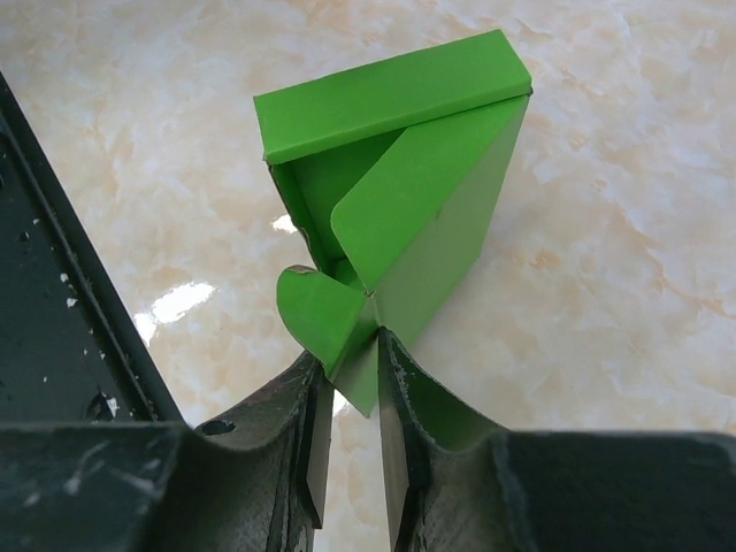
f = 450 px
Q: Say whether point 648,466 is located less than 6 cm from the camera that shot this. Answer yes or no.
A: Yes
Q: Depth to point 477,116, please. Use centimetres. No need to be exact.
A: 13 cm
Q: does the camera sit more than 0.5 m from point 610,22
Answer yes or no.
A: No
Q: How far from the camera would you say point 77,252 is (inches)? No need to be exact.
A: 11 in
